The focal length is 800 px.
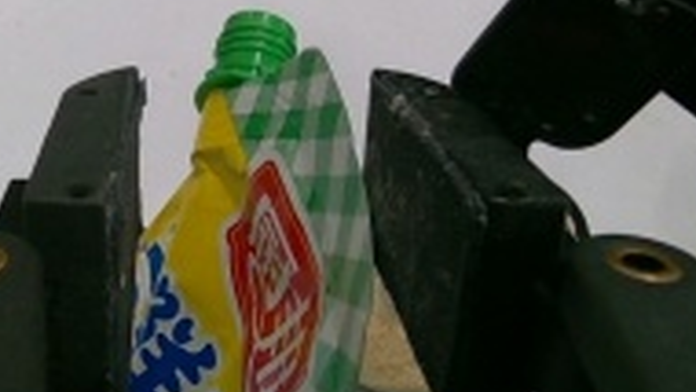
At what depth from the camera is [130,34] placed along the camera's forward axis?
384 mm

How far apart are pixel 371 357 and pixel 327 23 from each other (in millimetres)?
218

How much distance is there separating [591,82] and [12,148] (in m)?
0.232

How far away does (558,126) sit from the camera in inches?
13.53

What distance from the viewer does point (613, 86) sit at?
0.329 metres

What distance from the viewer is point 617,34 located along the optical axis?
1.025 feet

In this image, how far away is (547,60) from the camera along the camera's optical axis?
12.55 inches

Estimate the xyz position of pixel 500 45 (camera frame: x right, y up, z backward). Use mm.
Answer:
(55, 57, -311)

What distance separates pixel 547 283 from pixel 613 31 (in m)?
0.250

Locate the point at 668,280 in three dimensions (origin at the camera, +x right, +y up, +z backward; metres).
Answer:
(0.027, -0.007, -0.078)

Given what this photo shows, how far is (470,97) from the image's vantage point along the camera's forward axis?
328mm

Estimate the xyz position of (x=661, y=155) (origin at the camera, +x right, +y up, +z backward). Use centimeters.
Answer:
(19.8, 2.8, -57.0)

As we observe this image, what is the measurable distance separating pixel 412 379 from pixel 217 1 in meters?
0.225

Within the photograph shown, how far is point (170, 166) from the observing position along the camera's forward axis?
1.161 feet

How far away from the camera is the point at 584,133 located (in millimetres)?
347

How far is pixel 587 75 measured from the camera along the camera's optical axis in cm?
32.6
